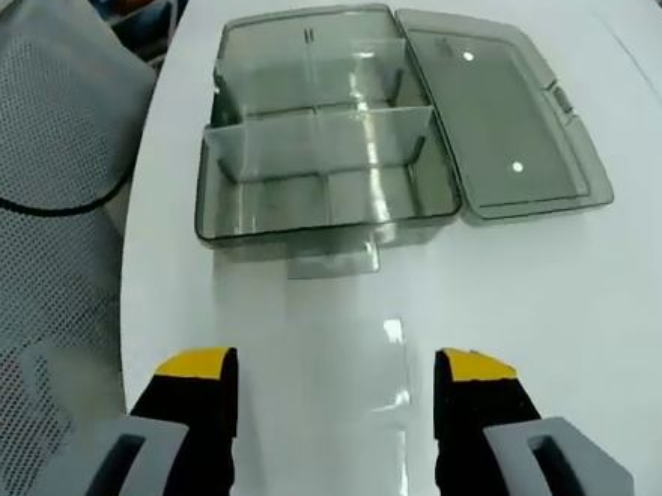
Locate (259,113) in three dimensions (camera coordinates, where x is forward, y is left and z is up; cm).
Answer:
(19.8, 4.9, 9.0)

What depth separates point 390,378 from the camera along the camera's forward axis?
0.151 m

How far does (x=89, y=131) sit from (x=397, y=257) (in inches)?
9.06

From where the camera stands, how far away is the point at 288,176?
0.183m

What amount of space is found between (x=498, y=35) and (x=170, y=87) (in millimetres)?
272

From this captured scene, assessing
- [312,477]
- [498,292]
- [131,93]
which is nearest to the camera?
[312,477]

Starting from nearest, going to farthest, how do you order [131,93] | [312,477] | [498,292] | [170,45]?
[312,477]
[498,292]
[131,93]
[170,45]

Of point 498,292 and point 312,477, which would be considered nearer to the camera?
point 312,477

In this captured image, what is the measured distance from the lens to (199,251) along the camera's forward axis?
0.572 ft

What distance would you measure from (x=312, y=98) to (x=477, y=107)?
108 mm

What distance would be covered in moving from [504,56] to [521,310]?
18.0 cm

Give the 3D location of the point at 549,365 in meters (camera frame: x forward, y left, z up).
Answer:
(0.144, -0.125, -0.073)

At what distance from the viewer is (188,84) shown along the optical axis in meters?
0.214

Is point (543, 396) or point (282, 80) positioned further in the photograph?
point (282, 80)

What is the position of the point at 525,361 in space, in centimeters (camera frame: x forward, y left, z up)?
(14.7, -10.8, -6.7)

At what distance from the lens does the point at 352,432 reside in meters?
0.144

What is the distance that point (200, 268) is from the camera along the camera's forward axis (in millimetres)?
171

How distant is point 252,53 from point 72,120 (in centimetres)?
14.3

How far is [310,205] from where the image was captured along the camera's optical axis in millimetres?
177

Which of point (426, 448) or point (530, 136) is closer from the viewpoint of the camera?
point (426, 448)

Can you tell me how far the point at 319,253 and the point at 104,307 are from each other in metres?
0.148

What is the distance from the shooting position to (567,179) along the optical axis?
152mm

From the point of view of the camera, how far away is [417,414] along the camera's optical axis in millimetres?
144
